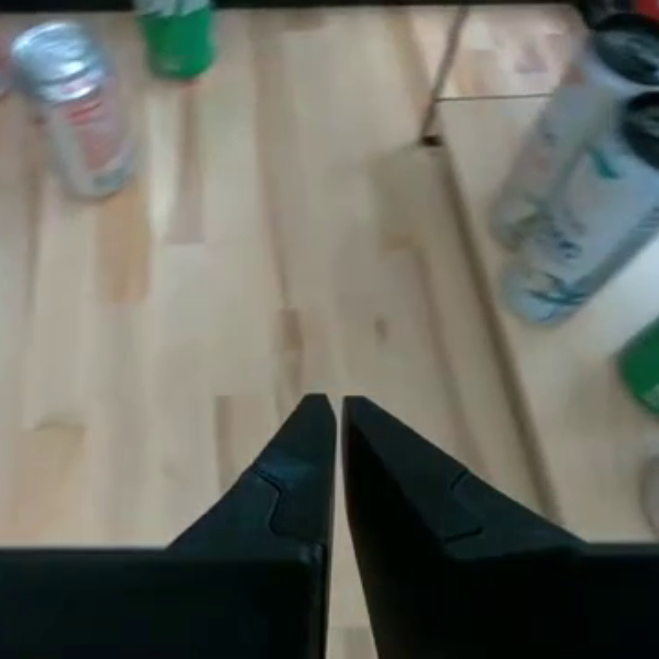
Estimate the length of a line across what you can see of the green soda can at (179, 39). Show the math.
Real size ≈ 5.9 cm
Edge pixels: (145, 39), (213, 39)
Size in pixels = 213 − 145 = 68 px
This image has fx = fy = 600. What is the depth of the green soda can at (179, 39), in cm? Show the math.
Distance = focal length × real size / size in pixels = 600 × 5.9 / 68 = 52.1 cm
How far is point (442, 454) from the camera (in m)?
0.080
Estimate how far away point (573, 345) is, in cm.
40.1
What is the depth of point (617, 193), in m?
0.289
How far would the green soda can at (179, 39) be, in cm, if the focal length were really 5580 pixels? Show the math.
Distance = focal length × real size / size in pixels = 5580 × 5.9 / 68 = 484.1 cm
